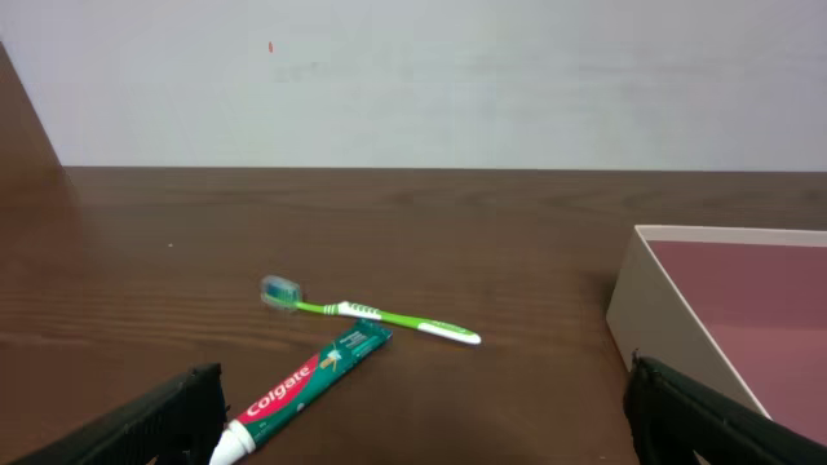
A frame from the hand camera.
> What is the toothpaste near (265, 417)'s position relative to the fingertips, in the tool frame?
Head 92 millimetres to the left, 140 millimetres down and 107 millimetres forward.
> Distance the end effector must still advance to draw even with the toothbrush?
227 millimetres or so.
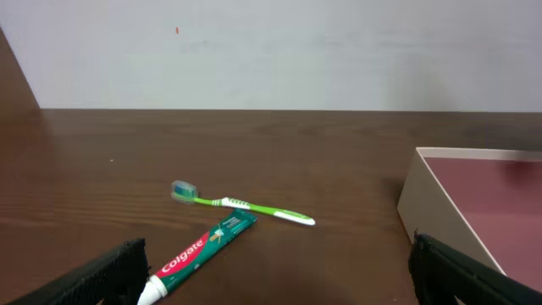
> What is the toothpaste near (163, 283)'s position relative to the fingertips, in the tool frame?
Head 99 millimetres to the left, 141 millimetres down and 98 millimetres forward.
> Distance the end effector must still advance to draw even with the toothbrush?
228 millimetres or so.
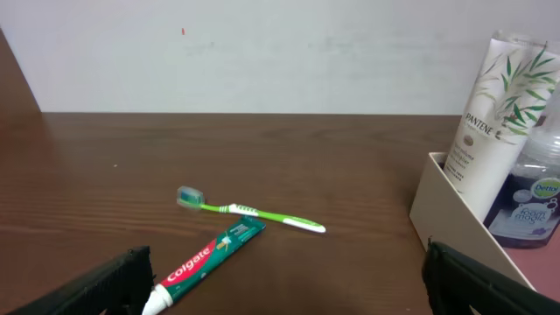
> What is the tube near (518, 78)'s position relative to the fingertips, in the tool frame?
Head 175 millimetres to the right, 34 millimetres up and 143 millimetres forward.
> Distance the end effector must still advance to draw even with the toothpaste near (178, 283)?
106 millimetres or so.
